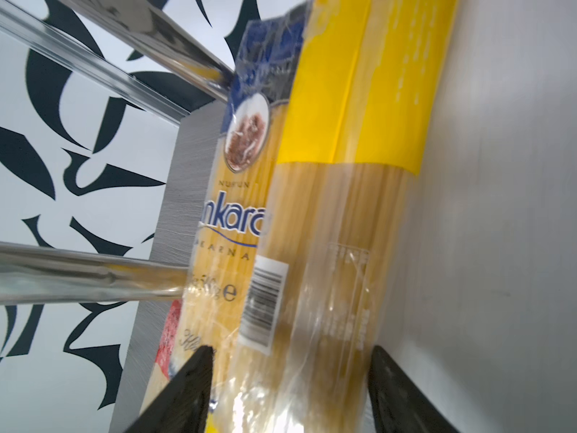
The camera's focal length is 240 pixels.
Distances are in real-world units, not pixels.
The vector from the spot at (280, 324) to the spot at (375, 51) has a length of 0.127 metres.
The spot at (290, 31) is at a depth of 0.166 metres.
The spot at (280, 324) sits 0.111 metres from the camera.
The vector from the spot at (290, 31) to the spot at (320, 154) has a length of 0.102 metres.
